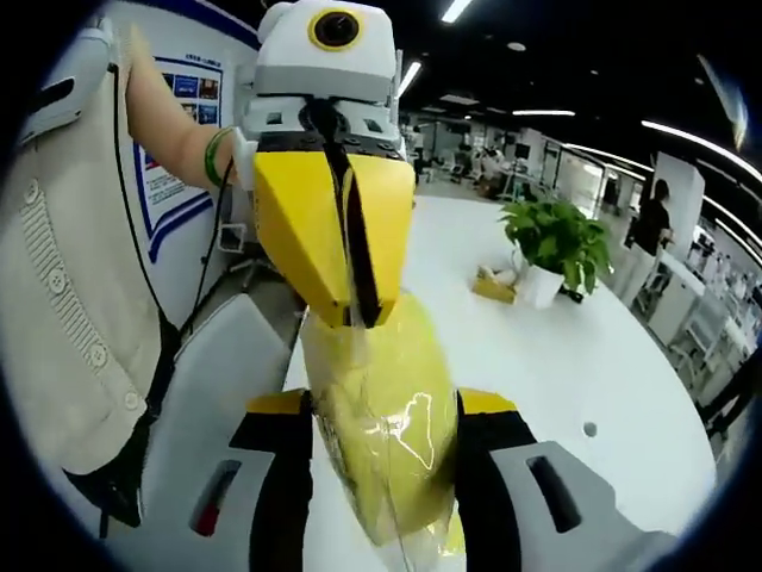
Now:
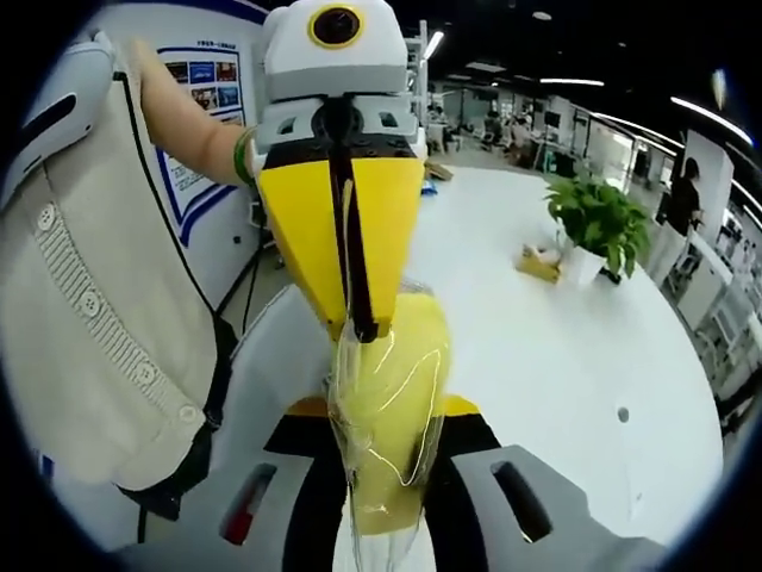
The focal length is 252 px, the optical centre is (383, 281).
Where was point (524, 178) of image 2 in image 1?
[488, 206]
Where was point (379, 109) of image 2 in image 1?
moved
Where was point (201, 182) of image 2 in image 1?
[173, 199]
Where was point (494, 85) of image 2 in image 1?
[467, 118]
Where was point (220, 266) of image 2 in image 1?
[185, 285]
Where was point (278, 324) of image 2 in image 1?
[223, 332]
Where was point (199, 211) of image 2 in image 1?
[169, 227]
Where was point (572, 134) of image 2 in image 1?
[541, 165]
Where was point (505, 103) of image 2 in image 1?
[477, 136]
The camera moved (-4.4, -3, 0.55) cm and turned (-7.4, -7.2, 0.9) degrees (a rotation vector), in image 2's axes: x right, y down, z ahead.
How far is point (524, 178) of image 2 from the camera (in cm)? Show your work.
Same point in image 1: (488, 206)
Lens distortion: too large to triangulate
Depth ≈ 147.1 cm
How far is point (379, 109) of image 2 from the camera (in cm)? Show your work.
Same point in image 1: it moved, so can't triangulate
Depth ≈ 10.4 cm
